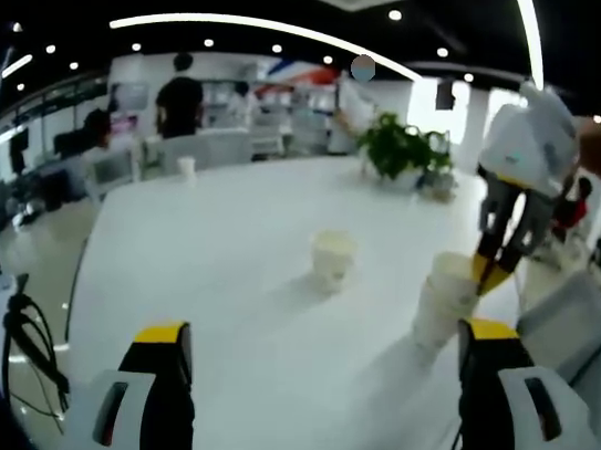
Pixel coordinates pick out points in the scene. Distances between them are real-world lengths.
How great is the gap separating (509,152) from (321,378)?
0.940 feet

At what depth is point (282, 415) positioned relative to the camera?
18.6cm

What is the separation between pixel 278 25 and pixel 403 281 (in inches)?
155.67

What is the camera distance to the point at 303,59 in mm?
4753

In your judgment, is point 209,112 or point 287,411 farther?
point 209,112

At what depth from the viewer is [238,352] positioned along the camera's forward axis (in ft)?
0.841

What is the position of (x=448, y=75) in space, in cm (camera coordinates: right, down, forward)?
(339.1, -352.8, 387.1)

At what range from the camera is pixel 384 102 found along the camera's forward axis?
5559 millimetres

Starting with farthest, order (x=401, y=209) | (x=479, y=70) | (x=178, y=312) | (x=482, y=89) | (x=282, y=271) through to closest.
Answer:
(x=482, y=89) → (x=479, y=70) → (x=401, y=209) → (x=282, y=271) → (x=178, y=312)

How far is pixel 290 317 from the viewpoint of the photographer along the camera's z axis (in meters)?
0.315

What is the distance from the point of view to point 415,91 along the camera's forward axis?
4.858 meters

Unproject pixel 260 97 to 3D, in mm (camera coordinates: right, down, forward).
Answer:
(-923, -2801, 4631)

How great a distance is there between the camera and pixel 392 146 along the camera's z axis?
77.2 cm

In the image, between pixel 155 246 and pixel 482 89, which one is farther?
pixel 482 89

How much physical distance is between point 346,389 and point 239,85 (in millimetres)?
5305

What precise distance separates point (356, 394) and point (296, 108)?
15.500ft

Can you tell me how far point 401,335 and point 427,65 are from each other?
216.74 inches

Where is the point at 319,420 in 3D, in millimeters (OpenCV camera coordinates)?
(15, 202, 181)

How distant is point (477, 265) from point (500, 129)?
13.9 cm

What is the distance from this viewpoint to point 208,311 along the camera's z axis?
0.312m

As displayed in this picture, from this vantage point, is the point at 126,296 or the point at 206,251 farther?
the point at 206,251

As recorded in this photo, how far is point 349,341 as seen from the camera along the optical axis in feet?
0.919

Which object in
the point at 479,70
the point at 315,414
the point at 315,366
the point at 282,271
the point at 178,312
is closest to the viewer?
the point at 315,414
